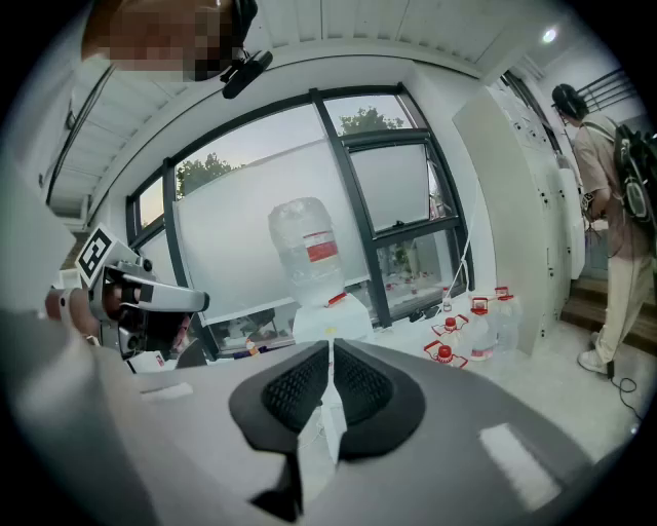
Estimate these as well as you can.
distance from the dispenser at (329, 320) to pixel (441, 310) is roughly 106 cm
The image puts pixel (250, 239) at a depth of 117 cm.
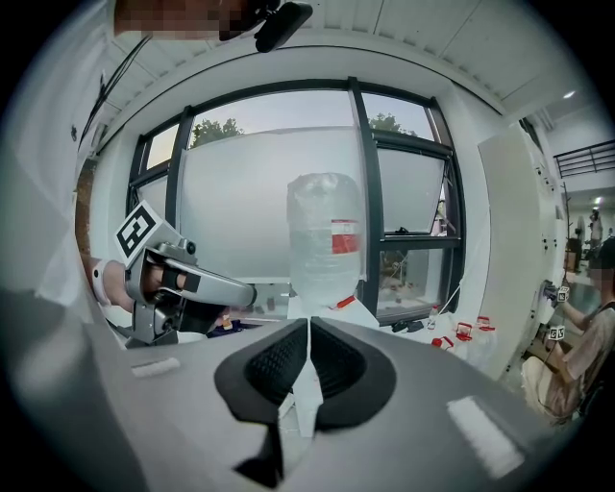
distance from pixel (345, 224) to the wrapped bottle at (327, 225) is roughly 6 cm
The image puts pixel (190, 322) at a depth of 14 cm.
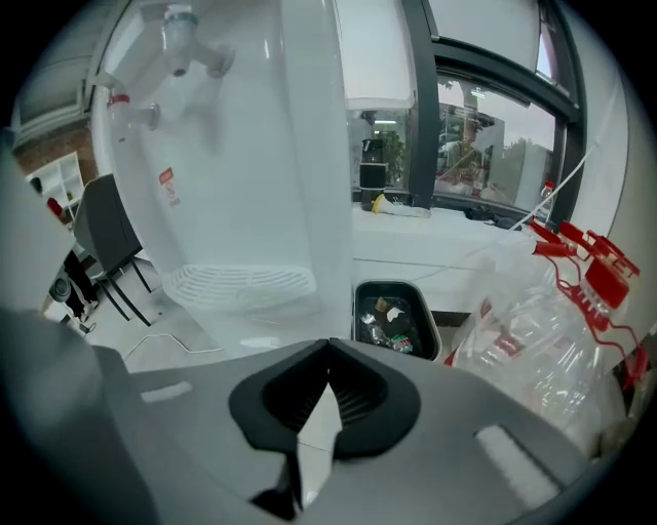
distance from the black bin at (390, 314) to pixel (421, 340) is roughly 11 cm
The image puts pixel (455, 256) at a depth of 37 cm.
